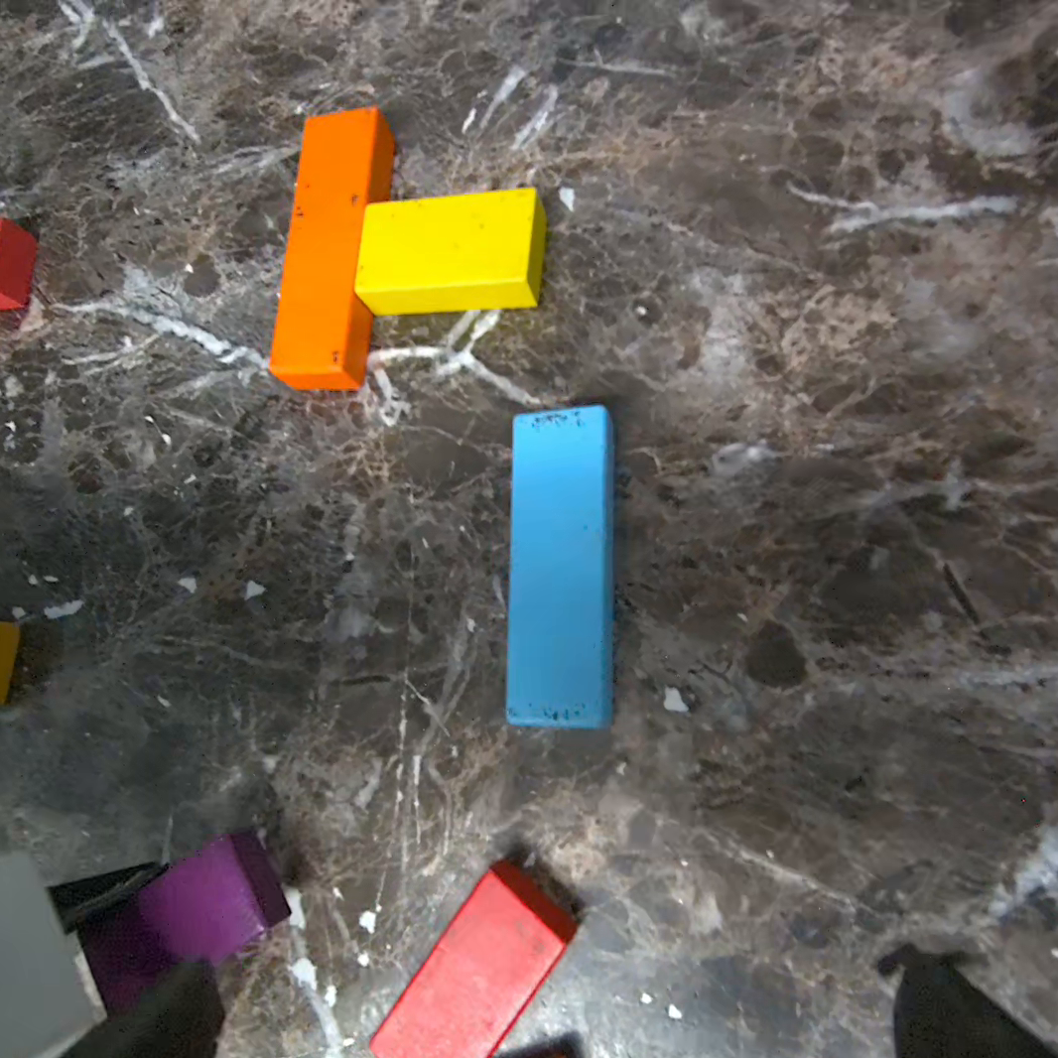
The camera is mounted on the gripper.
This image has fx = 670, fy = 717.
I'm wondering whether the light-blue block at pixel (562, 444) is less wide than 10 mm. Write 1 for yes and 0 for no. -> 0
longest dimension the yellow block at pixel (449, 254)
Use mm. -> 62 mm.
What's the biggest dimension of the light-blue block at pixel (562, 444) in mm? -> 86 mm.
